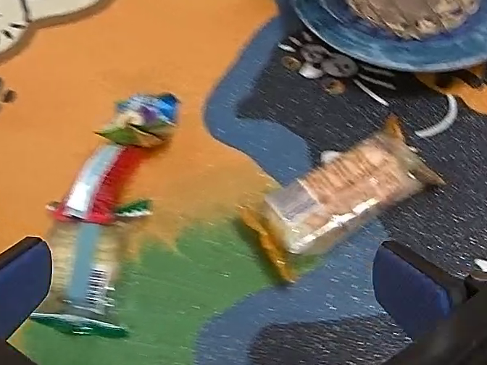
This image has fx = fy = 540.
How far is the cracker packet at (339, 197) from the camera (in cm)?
28.5
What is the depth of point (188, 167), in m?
0.326
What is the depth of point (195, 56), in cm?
38.3
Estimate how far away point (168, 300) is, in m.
0.275
